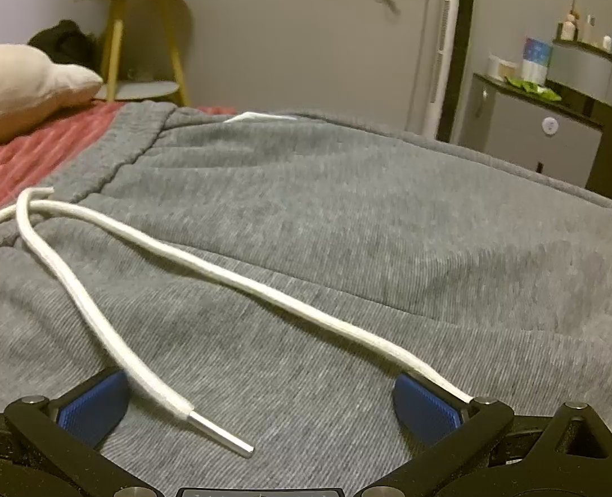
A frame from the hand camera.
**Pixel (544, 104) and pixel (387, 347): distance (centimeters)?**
About 138.0 centimeters

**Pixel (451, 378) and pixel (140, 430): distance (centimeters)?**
About 10.6 centimeters

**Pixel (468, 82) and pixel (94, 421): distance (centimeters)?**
About 169.7 centimeters

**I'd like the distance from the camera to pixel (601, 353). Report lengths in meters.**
About 0.145 meters

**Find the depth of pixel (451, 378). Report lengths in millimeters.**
About 141 millimeters

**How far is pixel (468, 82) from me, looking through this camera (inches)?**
About 58.1 inches

